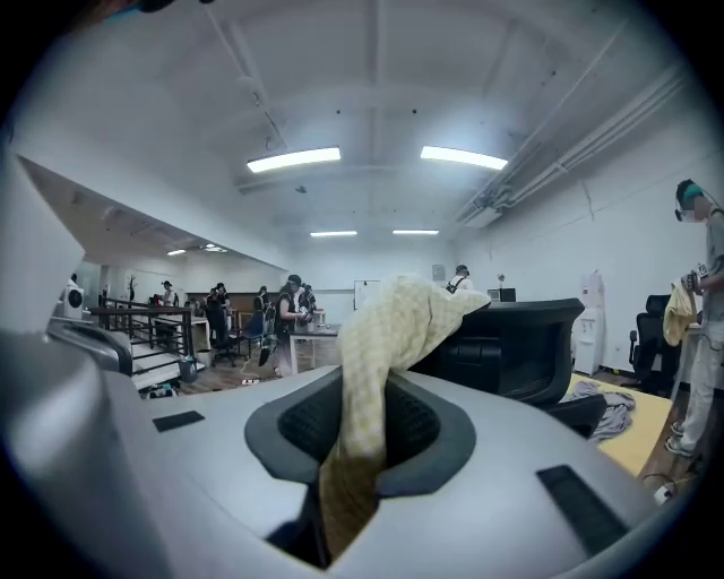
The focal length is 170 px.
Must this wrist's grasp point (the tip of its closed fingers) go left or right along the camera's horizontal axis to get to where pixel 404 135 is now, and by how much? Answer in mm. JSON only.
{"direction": "right", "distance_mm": 659}

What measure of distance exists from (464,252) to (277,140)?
5465 millimetres

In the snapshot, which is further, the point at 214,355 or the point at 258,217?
the point at 258,217

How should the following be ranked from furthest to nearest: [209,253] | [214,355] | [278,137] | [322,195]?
[209,253] > [322,195] > [214,355] > [278,137]

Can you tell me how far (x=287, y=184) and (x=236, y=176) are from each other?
1.087 metres

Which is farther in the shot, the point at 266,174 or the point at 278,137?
the point at 266,174

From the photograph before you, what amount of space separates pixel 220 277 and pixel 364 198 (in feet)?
16.036

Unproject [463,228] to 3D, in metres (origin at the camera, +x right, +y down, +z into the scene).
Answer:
(3.014, -1.726, 4.607)

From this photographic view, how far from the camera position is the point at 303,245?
16.683 ft

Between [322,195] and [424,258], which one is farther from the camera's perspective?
[424,258]

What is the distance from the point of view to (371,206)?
4.108 metres

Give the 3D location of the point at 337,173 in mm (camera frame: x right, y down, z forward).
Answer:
(-504, -2206, 2982)

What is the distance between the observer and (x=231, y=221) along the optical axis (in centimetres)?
297.8

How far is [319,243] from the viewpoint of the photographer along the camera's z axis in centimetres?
508.3

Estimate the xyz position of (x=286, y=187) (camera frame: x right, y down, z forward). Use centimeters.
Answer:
(-164.0, -212.0, 319.0)

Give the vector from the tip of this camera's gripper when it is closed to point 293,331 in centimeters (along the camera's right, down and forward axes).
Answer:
(-89.0, 53.7, 196.2)

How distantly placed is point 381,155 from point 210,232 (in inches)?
136.88

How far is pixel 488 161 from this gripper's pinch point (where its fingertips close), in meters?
2.815

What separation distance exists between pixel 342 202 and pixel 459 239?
3829 millimetres

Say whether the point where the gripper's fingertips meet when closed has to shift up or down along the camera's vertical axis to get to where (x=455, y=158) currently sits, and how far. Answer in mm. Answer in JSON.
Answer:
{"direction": "up", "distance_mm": 1680}

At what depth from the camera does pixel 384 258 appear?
16.811 feet

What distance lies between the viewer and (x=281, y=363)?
2.098 meters

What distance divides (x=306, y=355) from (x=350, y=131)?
4.057 m

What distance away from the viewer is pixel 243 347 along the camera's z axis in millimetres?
3282

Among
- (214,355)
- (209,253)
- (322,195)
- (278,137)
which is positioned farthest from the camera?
(209,253)

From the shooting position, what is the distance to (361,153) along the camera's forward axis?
8.391 ft

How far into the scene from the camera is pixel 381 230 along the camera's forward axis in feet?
16.545
